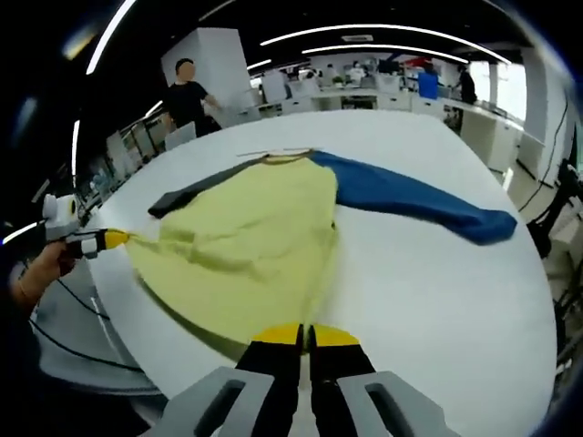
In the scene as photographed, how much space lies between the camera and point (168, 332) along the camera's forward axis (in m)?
0.175

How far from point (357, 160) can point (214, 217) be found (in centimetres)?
29.8

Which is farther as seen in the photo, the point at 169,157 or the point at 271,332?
the point at 169,157

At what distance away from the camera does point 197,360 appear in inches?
5.84

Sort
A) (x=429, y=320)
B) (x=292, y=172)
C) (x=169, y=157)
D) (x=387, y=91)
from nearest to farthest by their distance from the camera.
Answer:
1. (x=429, y=320)
2. (x=292, y=172)
3. (x=169, y=157)
4. (x=387, y=91)

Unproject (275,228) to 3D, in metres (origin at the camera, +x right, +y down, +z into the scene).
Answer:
(-0.032, -0.005, 0.241)

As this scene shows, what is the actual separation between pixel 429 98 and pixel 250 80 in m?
3.099

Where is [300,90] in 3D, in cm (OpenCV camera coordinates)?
(-1.1, -175.4, 191.8)

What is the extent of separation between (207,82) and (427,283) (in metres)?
3.473

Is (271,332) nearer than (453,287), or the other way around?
(271,332)

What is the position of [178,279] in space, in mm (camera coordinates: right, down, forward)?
(-152, 57, 201)

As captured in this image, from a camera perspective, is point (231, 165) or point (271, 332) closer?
point (271, 332)

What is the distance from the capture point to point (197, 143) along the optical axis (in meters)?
1.022

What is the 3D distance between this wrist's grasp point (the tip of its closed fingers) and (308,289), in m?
0.040

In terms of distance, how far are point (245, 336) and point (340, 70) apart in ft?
18.755

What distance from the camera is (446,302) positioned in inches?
5.47

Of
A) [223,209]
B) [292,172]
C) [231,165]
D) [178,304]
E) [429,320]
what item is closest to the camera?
[429,320]

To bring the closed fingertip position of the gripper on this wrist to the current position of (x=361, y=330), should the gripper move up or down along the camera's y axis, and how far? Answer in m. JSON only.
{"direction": "down", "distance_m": 0.030}

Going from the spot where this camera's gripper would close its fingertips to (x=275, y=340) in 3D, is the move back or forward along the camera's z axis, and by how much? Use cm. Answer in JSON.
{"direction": "back", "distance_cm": 4.2}

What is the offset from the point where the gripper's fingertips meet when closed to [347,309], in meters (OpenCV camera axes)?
(0.031, 0.015, 0.038)

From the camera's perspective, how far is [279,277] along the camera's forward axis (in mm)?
185

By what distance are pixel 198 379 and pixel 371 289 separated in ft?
0.656

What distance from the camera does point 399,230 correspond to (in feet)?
0.695

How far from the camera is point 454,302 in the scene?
0.136 m

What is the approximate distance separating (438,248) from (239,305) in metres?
0.220

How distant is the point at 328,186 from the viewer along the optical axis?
292 mm

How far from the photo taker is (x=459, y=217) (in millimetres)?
192
